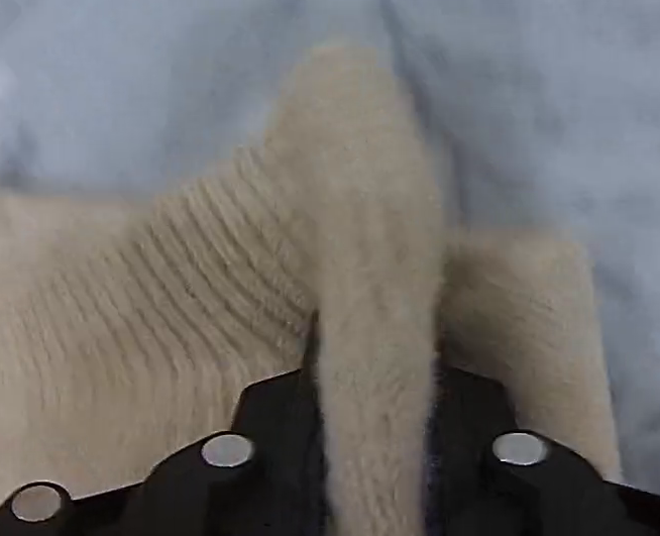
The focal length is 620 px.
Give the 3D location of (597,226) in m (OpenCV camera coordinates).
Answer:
(0.053, -0.007, 0.116)

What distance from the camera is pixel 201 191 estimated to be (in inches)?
5.88

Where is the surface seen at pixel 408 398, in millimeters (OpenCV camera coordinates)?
(11, 19, 91)

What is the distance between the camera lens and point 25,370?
0.165 metres

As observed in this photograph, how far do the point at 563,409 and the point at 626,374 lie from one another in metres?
0.016

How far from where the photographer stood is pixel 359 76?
0.136 meters

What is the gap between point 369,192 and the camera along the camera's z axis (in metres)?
0.121

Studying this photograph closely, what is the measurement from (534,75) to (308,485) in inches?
3.79

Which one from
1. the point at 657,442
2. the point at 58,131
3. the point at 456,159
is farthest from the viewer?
the point at 58,131

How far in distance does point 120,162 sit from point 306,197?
6.7cm

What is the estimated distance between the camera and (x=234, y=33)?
16.2 centimetres

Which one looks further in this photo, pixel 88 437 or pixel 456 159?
pixel 88 437

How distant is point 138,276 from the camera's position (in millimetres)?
152

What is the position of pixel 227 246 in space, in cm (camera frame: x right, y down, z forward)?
(-2.3, -0.5, 14.2)

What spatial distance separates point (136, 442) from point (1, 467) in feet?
0.198

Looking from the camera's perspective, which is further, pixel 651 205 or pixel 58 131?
pixel 58 131

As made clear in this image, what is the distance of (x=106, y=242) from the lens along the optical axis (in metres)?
0.160

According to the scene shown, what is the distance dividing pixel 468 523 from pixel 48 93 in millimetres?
187

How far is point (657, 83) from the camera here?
11.4 cm

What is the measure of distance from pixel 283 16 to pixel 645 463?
13.7 cm

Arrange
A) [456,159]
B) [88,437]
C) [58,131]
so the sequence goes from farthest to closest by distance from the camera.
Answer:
1. [58,131]
2. [88,437]
3. [456,159]

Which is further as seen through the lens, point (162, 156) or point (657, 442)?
point (162, 156)

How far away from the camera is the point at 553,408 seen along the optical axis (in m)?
0.105
